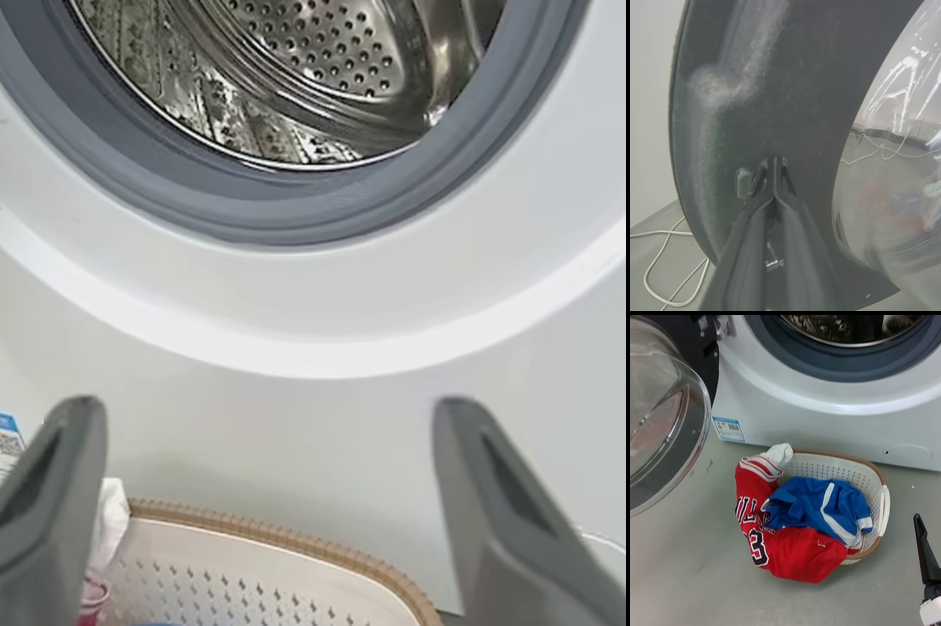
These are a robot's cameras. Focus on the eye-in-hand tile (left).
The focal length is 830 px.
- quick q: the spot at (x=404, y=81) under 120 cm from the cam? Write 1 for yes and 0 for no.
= 1
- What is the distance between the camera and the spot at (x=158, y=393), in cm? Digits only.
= 56.3
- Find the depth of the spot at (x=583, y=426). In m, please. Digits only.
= 0.458
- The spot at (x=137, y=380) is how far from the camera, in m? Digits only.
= 0.566
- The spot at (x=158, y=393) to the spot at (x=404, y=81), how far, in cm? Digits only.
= 40.8
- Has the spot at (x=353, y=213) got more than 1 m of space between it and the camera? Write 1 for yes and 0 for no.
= 0
